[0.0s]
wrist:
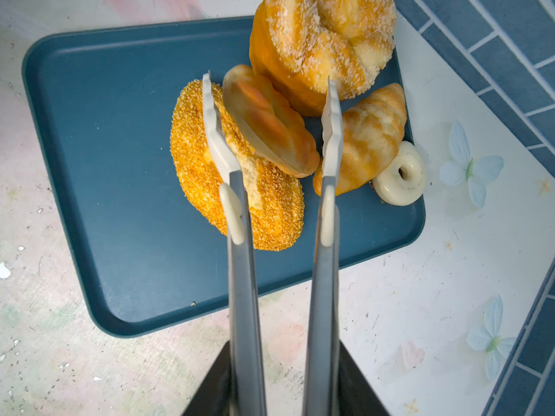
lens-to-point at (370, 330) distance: 11.5 in
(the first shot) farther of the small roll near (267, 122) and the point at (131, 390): the point at (131, 390)
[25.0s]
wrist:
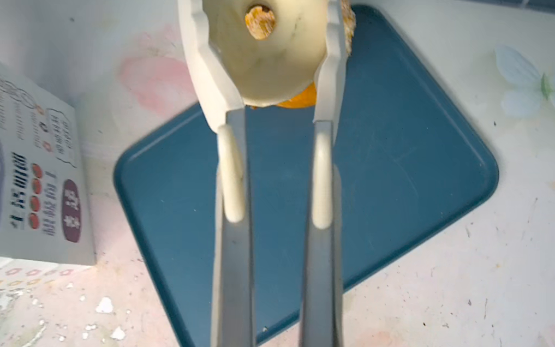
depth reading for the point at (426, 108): 16.8 in
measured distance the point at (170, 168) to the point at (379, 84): 10.6 in
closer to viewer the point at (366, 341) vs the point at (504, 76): the point at (366, 341)
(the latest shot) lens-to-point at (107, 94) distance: 20.0 in
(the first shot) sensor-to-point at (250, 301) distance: 3.0 in
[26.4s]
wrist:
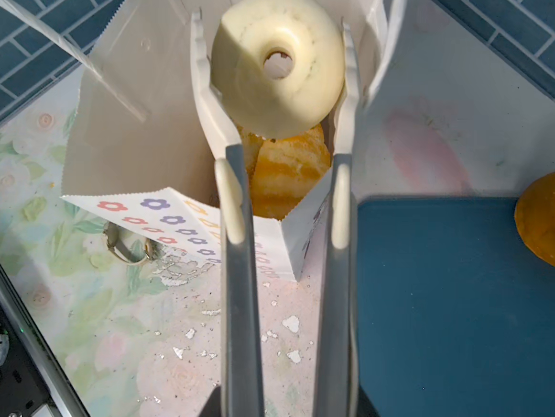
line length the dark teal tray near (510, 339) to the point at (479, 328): 1.4 in
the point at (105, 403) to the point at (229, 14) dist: 17.0 in
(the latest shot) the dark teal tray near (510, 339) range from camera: 14.5 in
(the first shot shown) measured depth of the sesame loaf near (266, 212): 8.2 in
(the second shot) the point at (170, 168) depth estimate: 17.9 in
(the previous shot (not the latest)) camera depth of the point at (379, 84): 17.4 in
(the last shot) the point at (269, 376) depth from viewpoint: 15.1 in
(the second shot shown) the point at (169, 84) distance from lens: 19.5 in
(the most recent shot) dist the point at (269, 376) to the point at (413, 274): 8.3 in
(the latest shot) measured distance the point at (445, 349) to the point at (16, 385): 20.2 in
